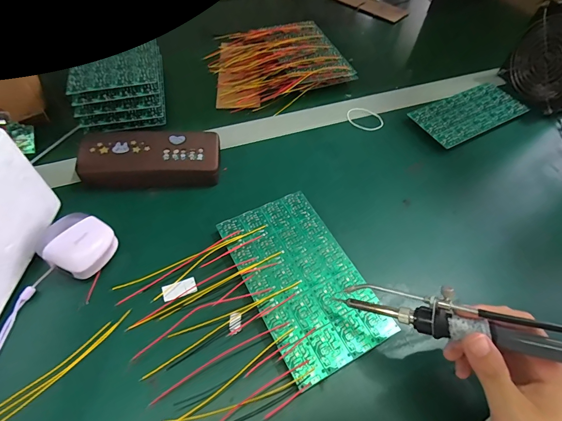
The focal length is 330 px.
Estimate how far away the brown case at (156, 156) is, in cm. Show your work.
Opposite edges: (76, 159), (219, 159)
Physical size: about 16.5 cm
Size in pixels = 219 - 76 = 143 px
Distance = focal length * physical size / size in pixels = 330 * 16.5 / 143 = 38.1 cm
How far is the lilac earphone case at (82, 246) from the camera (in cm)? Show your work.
Opposite edges: (50, 225), (104, 266)
Physical size: about 6.4 cm
Size in pixels = sqrt((104 - 50)^2 + (266 - 225)^2) = 68 px
Distance = focal length * physical size / size in pixels = 330 * 6.4 / 68 = 31.1 cm
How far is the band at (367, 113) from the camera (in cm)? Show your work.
Opposite edges: (346, 112), (383, 126)
Physical size: about 5.5 cm
Size in pixels = sqrt((383 - 346)^2 + (126 - 112)^2) = 40 px
Distance = focal length * physical size / size in pixels = 330 * 5.5 / 40 = 45.4 cm
